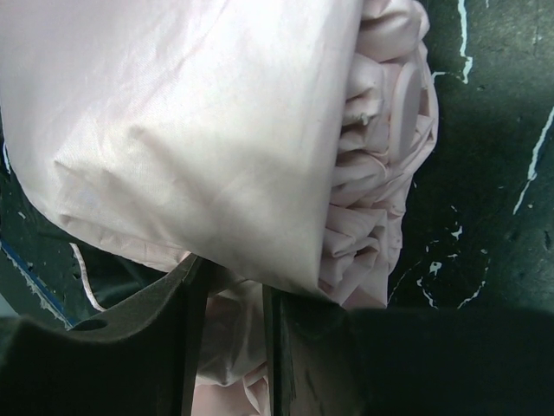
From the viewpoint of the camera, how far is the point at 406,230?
0.12 metres

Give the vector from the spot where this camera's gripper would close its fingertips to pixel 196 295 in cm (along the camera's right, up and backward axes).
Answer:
(-0.8, -0.9, 3.1)

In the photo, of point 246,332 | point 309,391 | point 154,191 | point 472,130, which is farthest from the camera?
point 246,332

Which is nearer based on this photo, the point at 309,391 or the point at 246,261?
the point at 309,391

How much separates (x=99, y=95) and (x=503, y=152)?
0.357 feet

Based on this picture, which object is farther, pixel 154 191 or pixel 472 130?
pixel 472 130

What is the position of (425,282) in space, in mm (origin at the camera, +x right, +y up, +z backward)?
(48, -24, -125)

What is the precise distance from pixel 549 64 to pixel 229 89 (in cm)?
8.2

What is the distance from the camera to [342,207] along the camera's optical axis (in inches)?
3.97

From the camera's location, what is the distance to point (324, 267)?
99mm

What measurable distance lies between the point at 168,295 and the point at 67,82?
6.3 cm

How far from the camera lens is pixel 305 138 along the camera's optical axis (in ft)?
0.24

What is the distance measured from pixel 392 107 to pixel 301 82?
0.100ft

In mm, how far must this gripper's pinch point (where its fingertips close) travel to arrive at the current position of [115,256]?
109

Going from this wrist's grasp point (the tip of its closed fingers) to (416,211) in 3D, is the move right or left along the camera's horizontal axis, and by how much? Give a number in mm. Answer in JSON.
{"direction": "right", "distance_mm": 62}

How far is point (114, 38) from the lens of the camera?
3.54 inches

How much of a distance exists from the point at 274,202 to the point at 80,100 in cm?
5.9

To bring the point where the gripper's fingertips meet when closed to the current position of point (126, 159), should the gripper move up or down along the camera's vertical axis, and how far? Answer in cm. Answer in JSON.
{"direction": "up", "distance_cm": 3.1}

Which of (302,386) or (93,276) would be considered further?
(93,276)

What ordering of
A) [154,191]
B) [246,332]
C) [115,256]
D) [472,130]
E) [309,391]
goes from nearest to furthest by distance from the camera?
[309,391] < [154,191] < [472,130] < [246,332] < [115,256]

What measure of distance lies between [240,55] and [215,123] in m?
0.01

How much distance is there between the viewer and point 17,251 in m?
0.30

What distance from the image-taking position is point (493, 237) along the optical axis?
0.368 ft

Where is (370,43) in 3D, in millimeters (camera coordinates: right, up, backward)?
(21, 37, -85)

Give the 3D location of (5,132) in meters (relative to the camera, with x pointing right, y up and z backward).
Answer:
(-0.087, 0.024, -0.115)

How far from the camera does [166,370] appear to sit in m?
0.09

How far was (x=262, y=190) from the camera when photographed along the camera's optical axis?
0.265 ft
